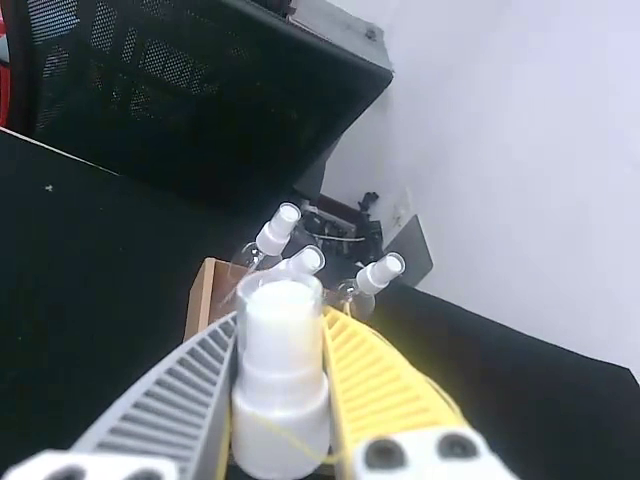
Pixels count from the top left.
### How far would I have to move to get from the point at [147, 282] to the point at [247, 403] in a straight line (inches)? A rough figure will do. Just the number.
14

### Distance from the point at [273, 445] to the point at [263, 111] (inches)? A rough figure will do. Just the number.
22

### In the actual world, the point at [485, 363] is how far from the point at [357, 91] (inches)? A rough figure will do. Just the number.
15

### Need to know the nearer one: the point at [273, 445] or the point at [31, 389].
point at [273, 445]

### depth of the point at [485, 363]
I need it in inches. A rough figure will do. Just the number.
23

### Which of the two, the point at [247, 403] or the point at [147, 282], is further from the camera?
point at [147, 282]

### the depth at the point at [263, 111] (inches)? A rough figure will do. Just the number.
25

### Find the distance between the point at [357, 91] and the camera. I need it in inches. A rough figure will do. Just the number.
23

